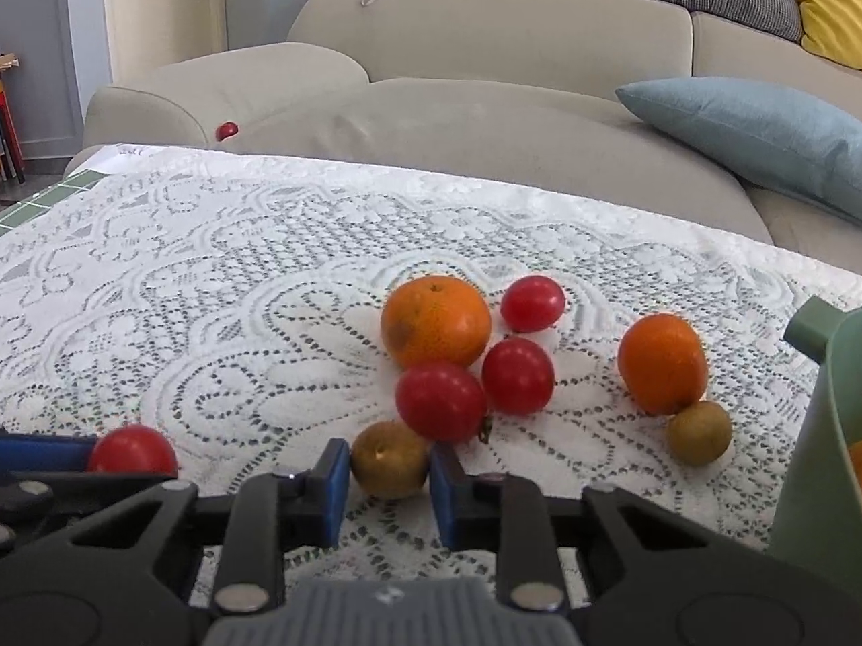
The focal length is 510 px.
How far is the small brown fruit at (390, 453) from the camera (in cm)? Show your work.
Actual size: about 2.7 cm
Edge pixels: (390, 420), (390, 500)
Size in the image = 500 - 420 = 80 px
Depth = focal length * actual size / size in the image = 510 * 2.7 / 80 = 17.2 cm
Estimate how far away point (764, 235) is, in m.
0.440
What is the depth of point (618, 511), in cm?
8.2
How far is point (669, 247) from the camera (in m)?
0.339
